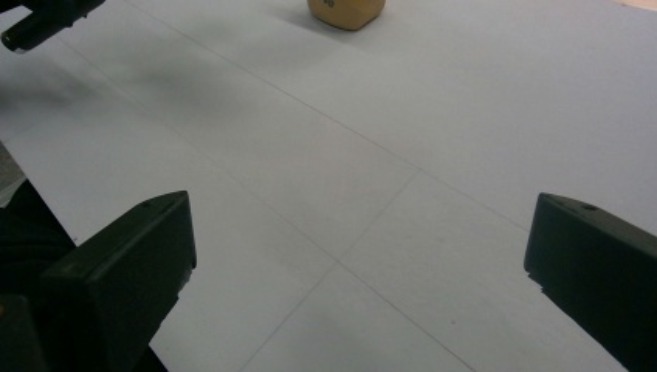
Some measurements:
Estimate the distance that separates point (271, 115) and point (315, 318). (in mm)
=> About 174 mm.
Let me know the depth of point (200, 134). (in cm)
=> About 28.7 cm.
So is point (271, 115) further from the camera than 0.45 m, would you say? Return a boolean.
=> False
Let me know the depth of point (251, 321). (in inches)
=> About 7.8 in.
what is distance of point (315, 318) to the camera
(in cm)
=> About 19.6 cm.
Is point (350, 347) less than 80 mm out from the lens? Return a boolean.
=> False
